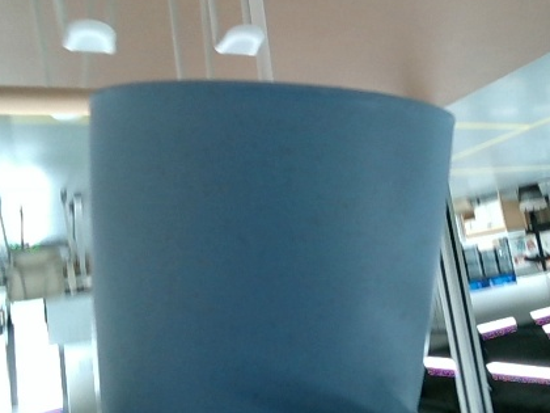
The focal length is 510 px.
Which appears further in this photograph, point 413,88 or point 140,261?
point 413,88

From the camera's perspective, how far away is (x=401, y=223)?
8.8 cm

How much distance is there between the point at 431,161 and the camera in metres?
0.091

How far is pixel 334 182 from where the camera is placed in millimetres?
80

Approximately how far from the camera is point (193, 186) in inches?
3.16

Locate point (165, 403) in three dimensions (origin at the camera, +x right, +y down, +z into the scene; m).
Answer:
(-0.019, 0.034, 0.089)

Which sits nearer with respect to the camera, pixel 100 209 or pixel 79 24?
pixel 100 209

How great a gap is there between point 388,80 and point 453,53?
0.107 meters

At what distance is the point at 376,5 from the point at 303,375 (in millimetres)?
517

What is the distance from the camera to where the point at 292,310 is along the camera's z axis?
0.083 metres

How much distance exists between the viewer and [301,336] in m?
0.084

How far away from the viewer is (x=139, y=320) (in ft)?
0.292

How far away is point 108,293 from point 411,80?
0.750m

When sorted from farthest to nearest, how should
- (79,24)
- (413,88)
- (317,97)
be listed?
(413,88) > (79,24) > (317,97)

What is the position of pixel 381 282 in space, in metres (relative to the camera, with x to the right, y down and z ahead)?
(0.019, 0.013, 0.088)

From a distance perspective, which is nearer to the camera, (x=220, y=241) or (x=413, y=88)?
(x=220, y=241)

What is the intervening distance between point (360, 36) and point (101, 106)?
55.6 cm

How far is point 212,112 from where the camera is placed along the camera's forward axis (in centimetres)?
7.8

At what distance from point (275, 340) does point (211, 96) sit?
0.132 feet

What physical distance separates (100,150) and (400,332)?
6.4cm

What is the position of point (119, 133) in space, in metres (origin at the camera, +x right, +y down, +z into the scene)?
(-0.026, -0.012, 0.086)

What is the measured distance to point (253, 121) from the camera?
7.7cm

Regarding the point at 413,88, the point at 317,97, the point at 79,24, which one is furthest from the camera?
the point at 413,88
